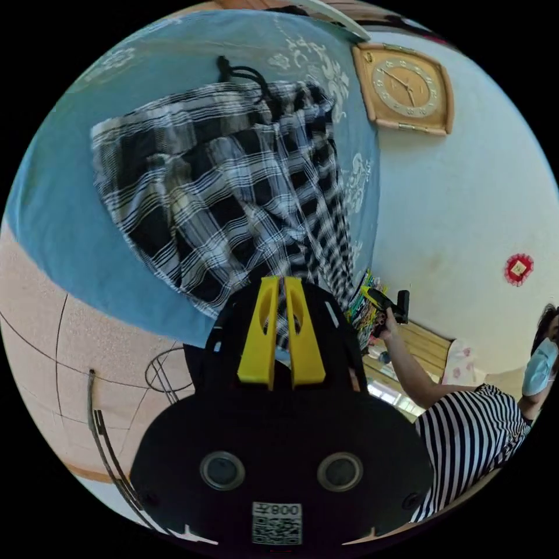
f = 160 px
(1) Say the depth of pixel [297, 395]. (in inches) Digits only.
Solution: 2.0
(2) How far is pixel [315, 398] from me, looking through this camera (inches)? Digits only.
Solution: 1.9
